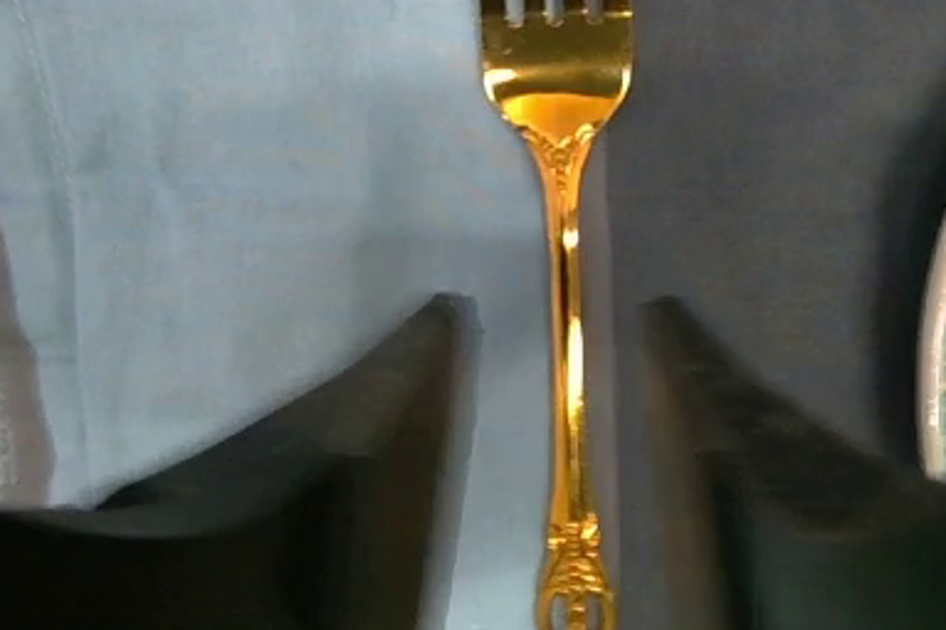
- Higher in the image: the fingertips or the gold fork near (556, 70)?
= the gold fork near (556, 70)
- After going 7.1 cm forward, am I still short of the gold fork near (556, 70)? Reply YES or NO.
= NO
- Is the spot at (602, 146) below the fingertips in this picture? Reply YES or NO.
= NO
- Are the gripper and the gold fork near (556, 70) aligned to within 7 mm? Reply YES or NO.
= NO
